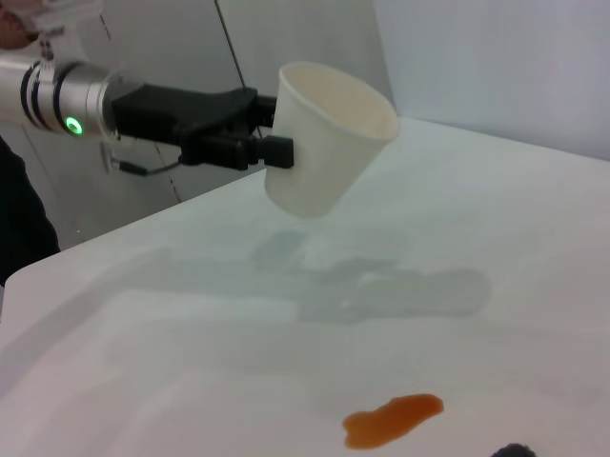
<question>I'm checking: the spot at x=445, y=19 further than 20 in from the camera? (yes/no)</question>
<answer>yes</answer>
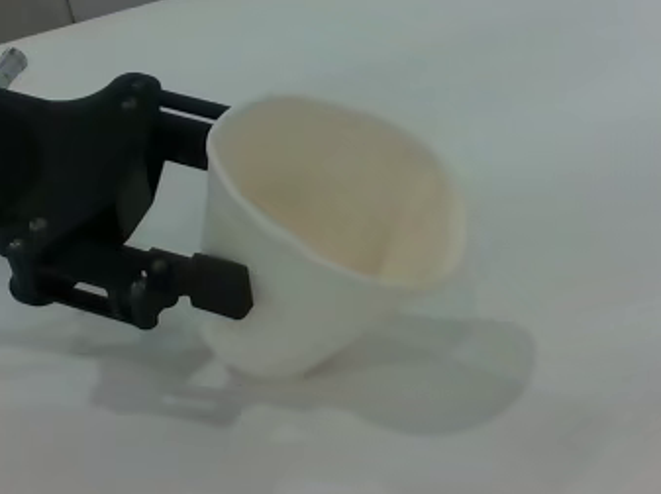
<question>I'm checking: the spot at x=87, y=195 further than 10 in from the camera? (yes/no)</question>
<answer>yes</answer>
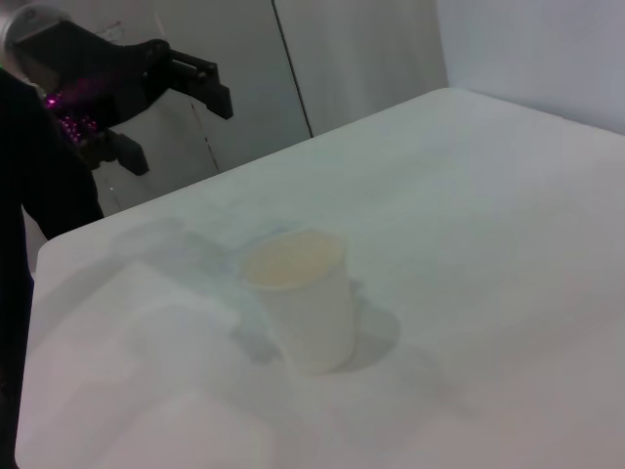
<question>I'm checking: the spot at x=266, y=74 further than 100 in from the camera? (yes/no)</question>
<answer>no</answer>
